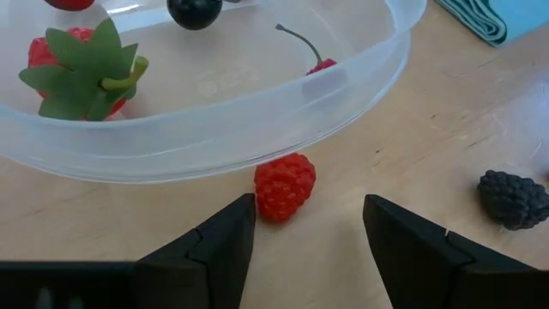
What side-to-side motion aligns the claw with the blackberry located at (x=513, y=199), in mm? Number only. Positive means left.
-90
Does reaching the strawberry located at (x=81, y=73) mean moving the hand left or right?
left
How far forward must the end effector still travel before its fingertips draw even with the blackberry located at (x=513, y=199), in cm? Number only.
0.7
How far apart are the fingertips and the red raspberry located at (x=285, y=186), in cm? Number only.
1.4
